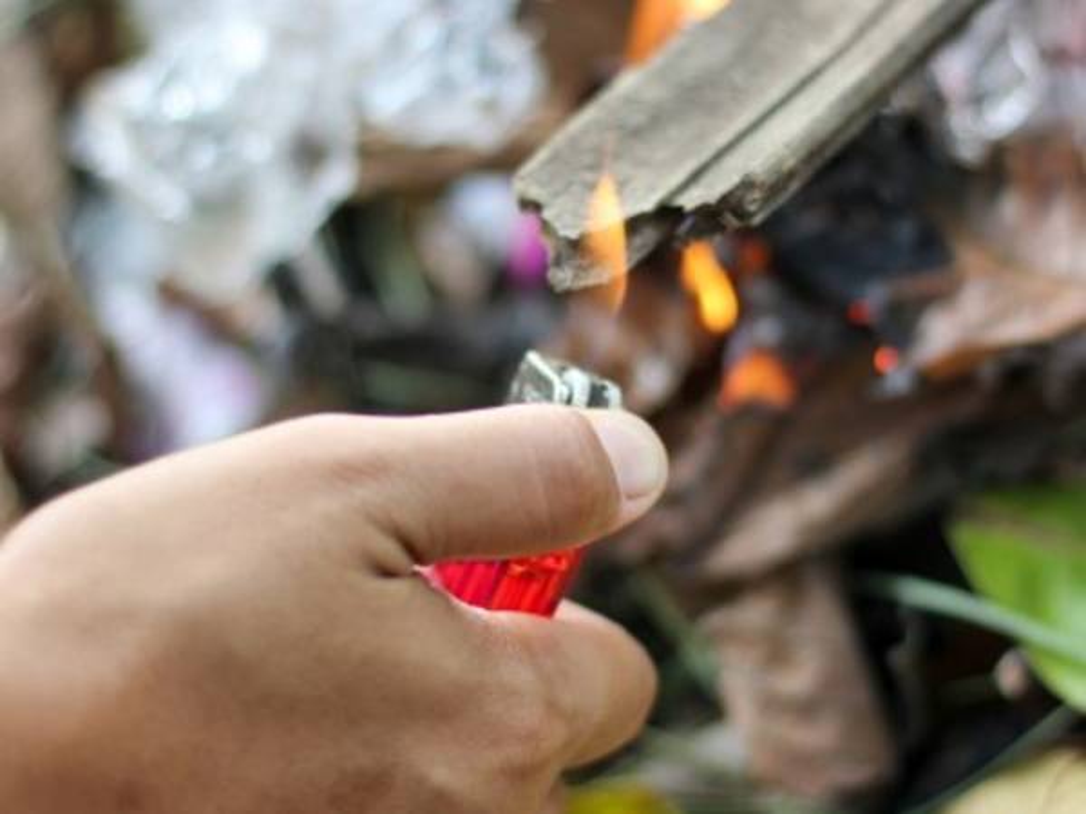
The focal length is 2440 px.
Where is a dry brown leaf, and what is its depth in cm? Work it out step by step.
Position in the image: (802, 688)
Endpoints: (761, 581), (846, 800)
Apparent size = √((846 - 761)² + (800 - 581)²) = 235 px
Actual size ≈ 4.8 cm
Depth = focal length × actual size / apparent size = 2440 × 4.8 / 235 = 49.8 cm
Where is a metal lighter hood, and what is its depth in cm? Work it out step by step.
Position in the image: (562, 384)
Endpoints: (514, 377), (621, 395)
Apparent size = √((621 - 514)² + (395 - 377)²) = 109 px
Actual size ≈ 1.7 cm
Depth = focal length × actual size / apparent size = 2440 × 1.7 / 109 = 38.1 cm
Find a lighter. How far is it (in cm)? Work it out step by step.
Position in the image: (549, 567)
Endpoints: (502, 610), (569, 364)
Apparent size = √((569 - 502)² + (610 - 364)²) = 255 px
Actual size ≈ 4.0 cm
Depth = focal length × actual size / apparent size = 2440 × 4.0 / 255 = 38.3 cm
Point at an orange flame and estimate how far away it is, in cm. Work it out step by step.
Position in the image: (609, 239)
Endpoints: (603, 176), (616, 312)
Apparent size = √((616 - 603)² + (312 - 176)²) = 137 px
Actual size ≈ 2.1 cm
Depth = focal length × actual size / apparent size = 2440 × 2.1 / 137 = 37.4 cm
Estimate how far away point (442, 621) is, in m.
0.355
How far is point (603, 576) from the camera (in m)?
0.563
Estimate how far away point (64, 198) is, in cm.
64.3
